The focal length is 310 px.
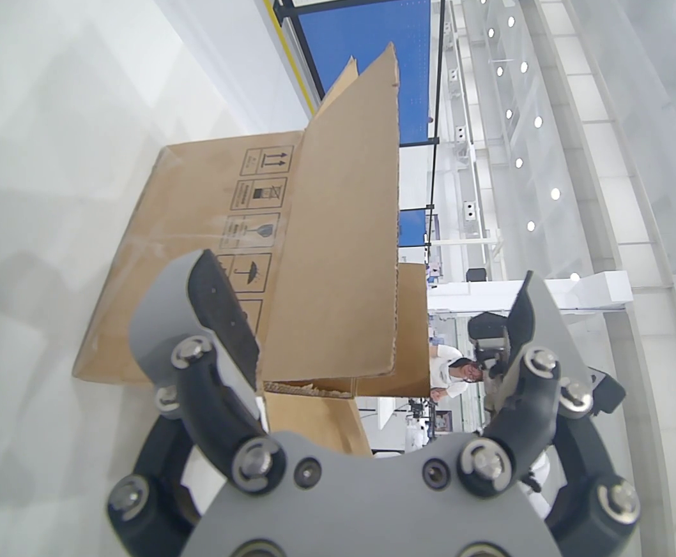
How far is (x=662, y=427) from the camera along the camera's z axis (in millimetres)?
3260

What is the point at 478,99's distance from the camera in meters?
6.362

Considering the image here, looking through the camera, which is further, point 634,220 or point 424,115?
point 634,220

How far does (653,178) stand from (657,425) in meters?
3.203

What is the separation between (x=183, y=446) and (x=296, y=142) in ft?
0.880

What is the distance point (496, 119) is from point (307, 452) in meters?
7.961

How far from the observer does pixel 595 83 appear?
12.976 feet

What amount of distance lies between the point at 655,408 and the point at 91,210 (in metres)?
5.489

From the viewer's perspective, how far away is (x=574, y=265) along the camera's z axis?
4.483 m

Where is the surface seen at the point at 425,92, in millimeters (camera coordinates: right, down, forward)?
(725, -1563, 2377)

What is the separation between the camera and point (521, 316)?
0.326 ft

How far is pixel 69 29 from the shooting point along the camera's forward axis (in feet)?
0.770

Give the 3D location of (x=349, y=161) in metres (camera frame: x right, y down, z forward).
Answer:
(0.008, -0.081, 0.206)

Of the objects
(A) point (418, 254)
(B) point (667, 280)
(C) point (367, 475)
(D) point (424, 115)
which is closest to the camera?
(C) point (367, 475)

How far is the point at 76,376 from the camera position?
0.811ft

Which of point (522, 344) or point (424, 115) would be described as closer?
point (522, 344)

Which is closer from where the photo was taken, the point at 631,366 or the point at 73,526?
the point at 73,526

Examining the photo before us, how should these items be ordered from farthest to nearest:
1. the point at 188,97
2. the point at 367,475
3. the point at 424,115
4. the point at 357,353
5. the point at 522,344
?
the point at 424,115
the point at 188,97
the point at 357,353
the point at 522,344
the point at 367,475

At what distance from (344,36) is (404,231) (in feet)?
10.288

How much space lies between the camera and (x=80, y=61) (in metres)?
0.246

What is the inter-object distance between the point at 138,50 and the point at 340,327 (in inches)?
13.76

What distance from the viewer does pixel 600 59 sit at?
12.398 ft

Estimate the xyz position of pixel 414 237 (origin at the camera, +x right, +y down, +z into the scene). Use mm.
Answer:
(1267, -688, 4941)
